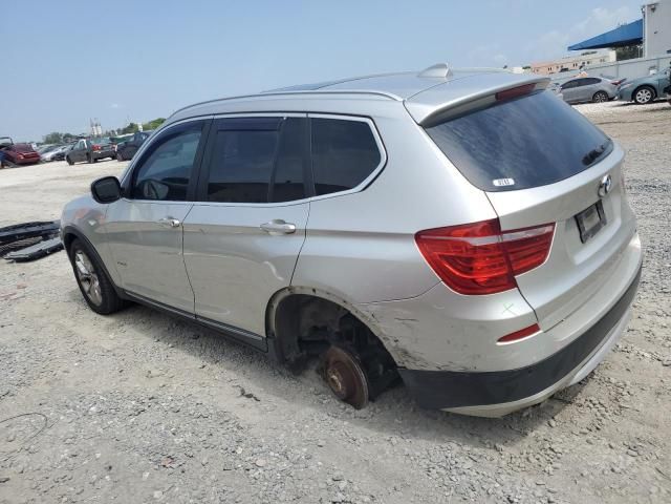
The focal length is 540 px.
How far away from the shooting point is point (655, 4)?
138 feet

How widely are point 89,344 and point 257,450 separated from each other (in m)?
2.35

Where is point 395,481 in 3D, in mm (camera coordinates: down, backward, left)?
(1112, -2600, -293)

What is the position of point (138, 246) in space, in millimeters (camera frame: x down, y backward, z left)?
(-45, -4141, 1520)

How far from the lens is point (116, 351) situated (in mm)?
4383

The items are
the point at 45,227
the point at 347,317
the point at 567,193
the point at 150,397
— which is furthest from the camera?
the point at 45,227

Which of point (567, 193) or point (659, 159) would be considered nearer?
point (567, 193)

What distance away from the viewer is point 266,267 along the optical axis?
303 cm

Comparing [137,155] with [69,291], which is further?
[69,291]

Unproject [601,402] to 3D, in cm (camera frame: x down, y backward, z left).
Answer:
(83, -295, -146)

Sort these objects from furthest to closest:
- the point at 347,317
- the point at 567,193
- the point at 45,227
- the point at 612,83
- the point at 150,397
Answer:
the point at 612,83
the point at 45,227
the point at 150,397
the point at 347,317
the point at 567,193

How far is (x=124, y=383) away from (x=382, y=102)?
2702 millimetres

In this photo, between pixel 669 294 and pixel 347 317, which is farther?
pixel 669 294

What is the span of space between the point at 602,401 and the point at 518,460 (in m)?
0.69

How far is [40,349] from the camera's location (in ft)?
15.1

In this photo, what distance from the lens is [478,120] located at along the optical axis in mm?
2594

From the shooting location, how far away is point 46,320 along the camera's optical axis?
5277 mm

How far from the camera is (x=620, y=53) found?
72.6 meters

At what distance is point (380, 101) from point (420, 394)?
148 cm

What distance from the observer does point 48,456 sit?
3.13 m

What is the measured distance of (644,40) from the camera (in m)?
44.8

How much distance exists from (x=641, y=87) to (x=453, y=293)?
2288 cm

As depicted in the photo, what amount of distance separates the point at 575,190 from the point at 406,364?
1.15 m
